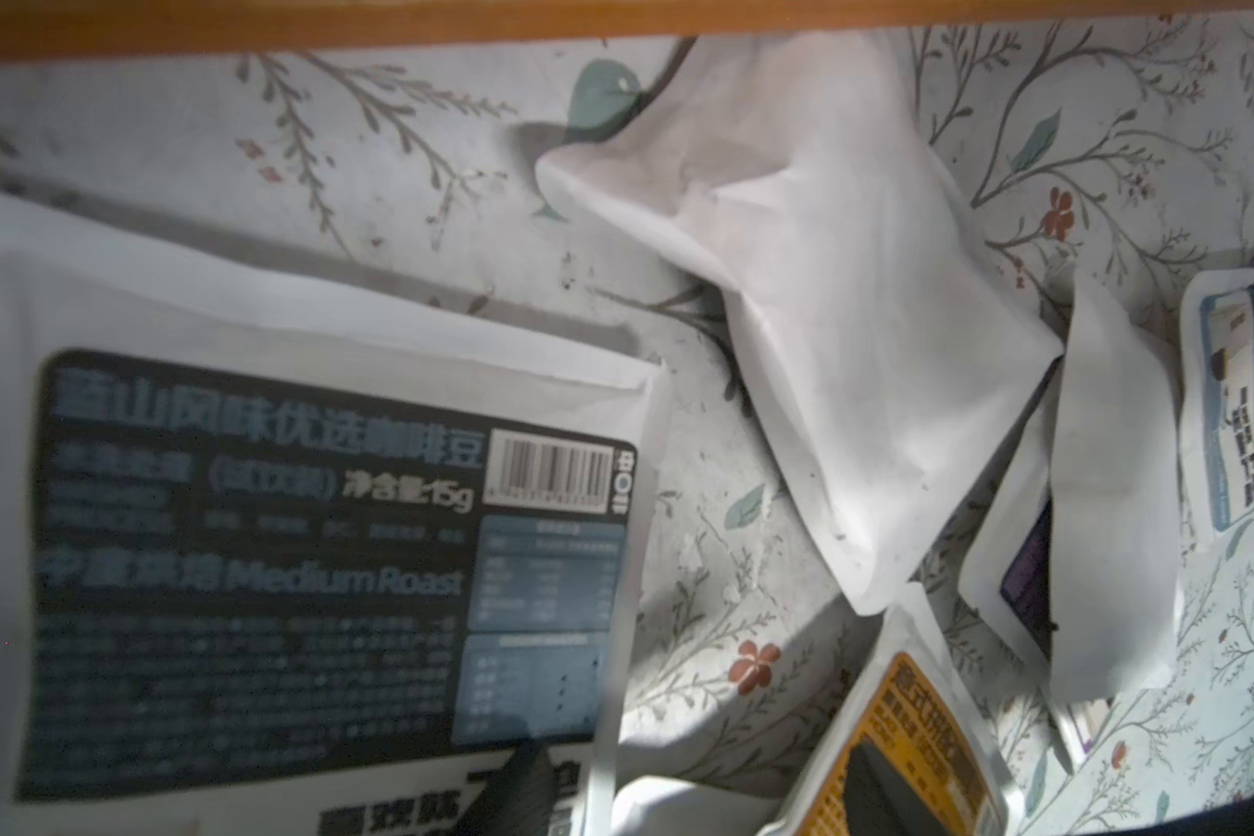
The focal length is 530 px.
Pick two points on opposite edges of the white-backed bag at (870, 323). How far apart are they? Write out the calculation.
Physical size: about 11.6 cm
Endpoints: (680, 70), (981, 471)
Apparent size = sqrt((981 - 680)^2 + (471 - 70)^2) = 501 px
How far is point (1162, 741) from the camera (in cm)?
24.1
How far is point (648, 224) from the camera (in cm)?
9.2
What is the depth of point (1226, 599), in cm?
25.6
